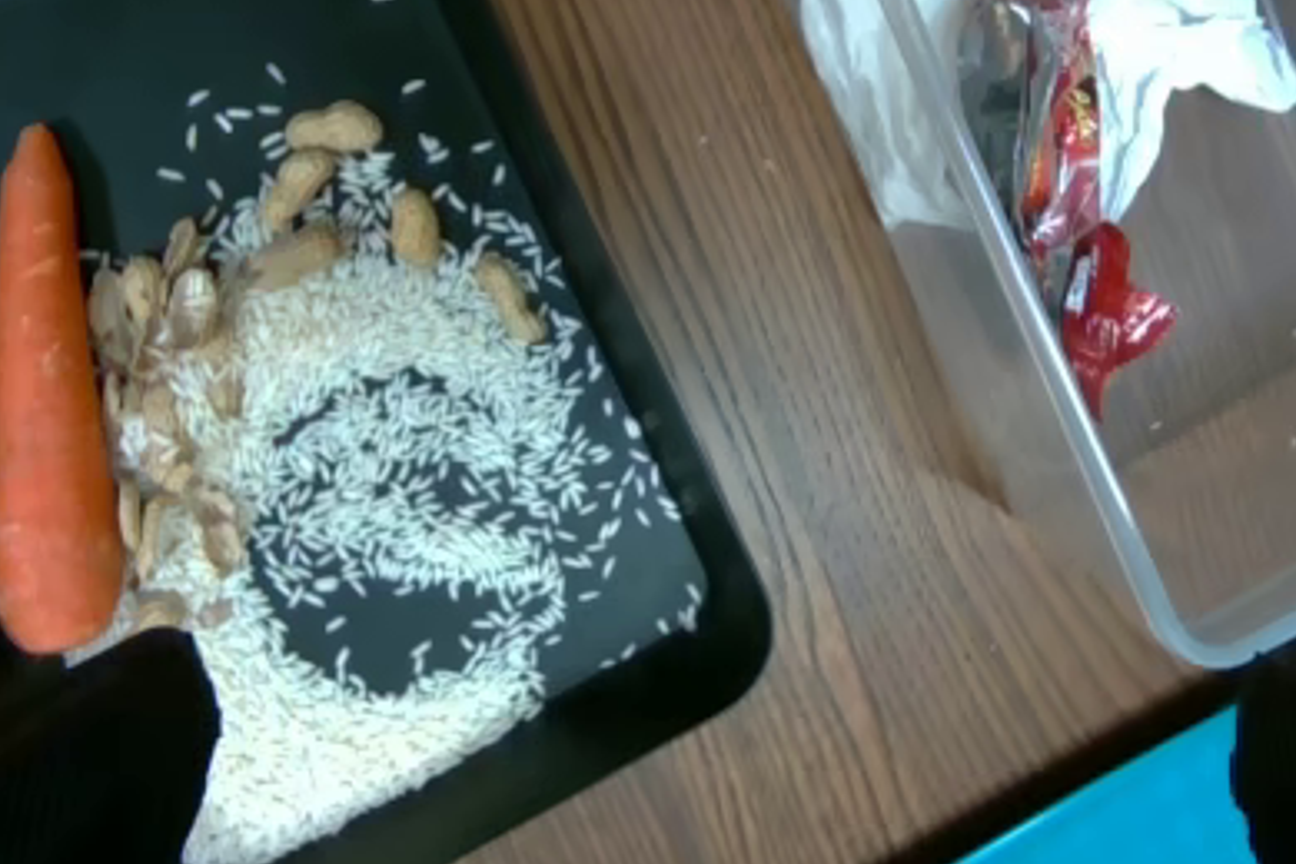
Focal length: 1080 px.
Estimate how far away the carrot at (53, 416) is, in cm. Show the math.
Real size ≈ 13.1 cm
Edge pixels: (53, 141), (53, 649)
Size in pixels = 649 - 141 = 508 px
Depth = focal length · real size / size in pixels = 1080 · 13.1 / 508 = 27.9 cm
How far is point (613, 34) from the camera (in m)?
0.32
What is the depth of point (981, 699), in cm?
36.3
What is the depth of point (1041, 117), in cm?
29.6
